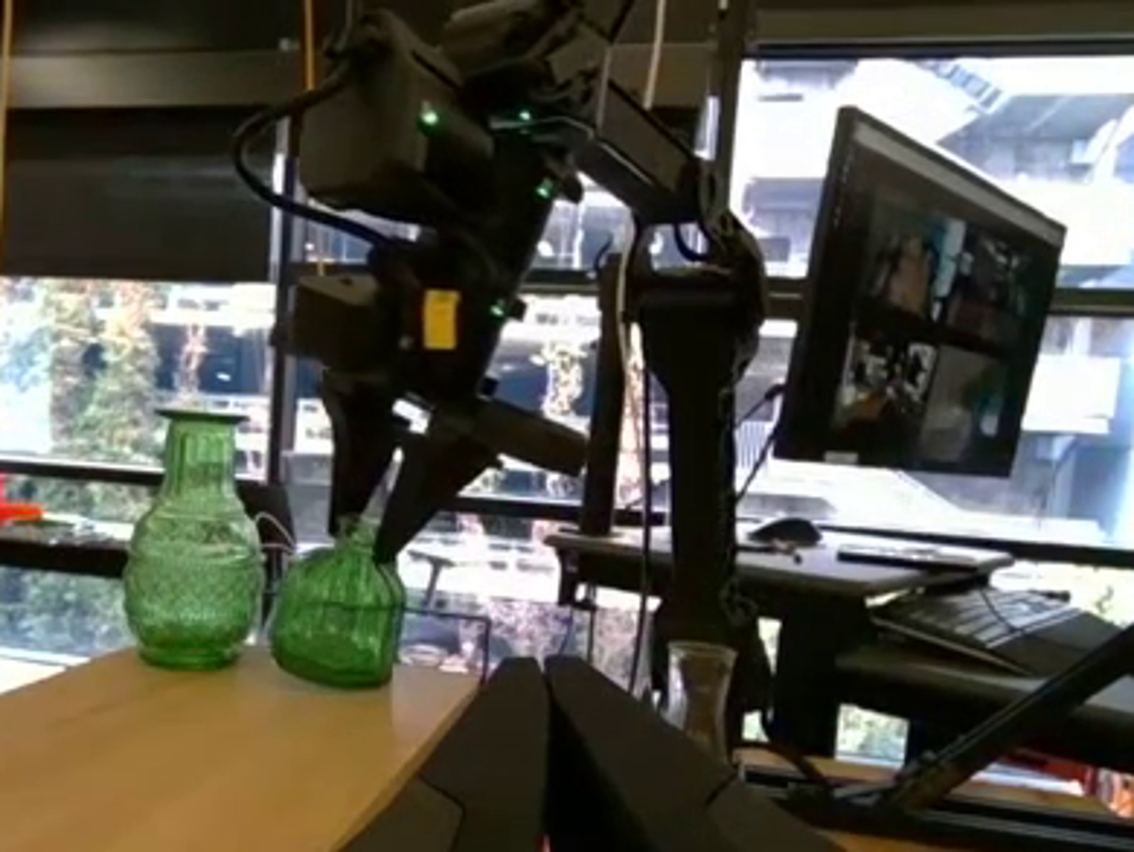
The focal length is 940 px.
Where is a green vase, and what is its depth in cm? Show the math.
Pixel: (196, 559)
Endpoints: (186, 666), (209, 414)
Size in the image = sqrt((209 - 186)^2 + (666 - 414)^2) = 253 px
Real size: about 13.2 cm
Depth = focal length * real size / size in the image = 940 * 13.2 / 253 = 49.0 cm
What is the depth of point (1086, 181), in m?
2.836
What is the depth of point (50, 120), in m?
3.362
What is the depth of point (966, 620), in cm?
106.9
